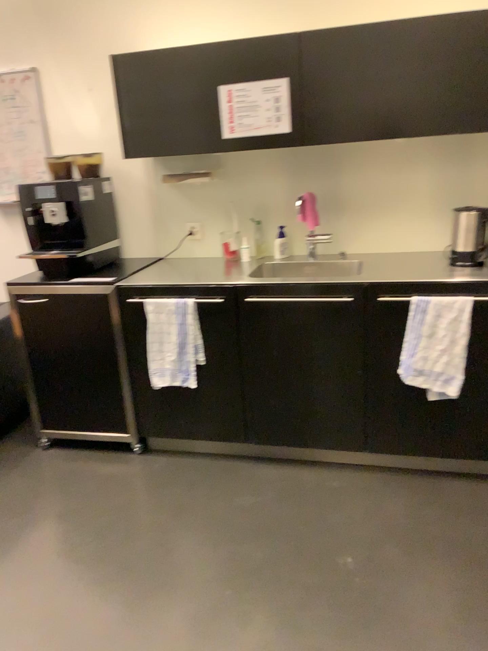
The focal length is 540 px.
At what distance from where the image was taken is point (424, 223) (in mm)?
2646

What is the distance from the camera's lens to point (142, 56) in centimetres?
237

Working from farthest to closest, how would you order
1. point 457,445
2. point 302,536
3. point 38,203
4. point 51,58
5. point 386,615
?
1. point 51,58
2. point 38,203
3. point 457,445
4. point 302,536
5. point 386,615

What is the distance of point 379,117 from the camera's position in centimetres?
223

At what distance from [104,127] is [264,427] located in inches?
70.2

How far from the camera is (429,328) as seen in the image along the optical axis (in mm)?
2156

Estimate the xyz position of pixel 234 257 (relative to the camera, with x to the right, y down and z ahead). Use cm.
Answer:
(-5, -33, 286)

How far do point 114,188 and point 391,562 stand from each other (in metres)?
2.25

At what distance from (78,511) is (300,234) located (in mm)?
1683

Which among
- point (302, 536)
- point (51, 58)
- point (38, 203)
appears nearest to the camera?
point (302, 536)

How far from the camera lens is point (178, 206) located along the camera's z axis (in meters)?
2.91

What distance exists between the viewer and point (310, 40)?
2205 millimetres

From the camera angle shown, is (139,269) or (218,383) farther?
(139,269)

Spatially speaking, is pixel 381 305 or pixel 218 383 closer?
pixel 381 305

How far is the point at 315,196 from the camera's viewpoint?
2738 millimetres

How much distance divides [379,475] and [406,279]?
95cm

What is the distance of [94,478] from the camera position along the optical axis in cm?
256

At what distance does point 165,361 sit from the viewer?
2.46m

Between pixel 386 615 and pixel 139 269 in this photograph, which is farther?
pixel 139 269

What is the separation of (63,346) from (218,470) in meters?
0.97

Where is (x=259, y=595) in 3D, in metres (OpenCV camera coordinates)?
(0.06, 0.93, 1.81)

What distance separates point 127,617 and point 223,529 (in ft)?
1.67

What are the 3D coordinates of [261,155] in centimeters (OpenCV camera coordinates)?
(10, -83, 274)
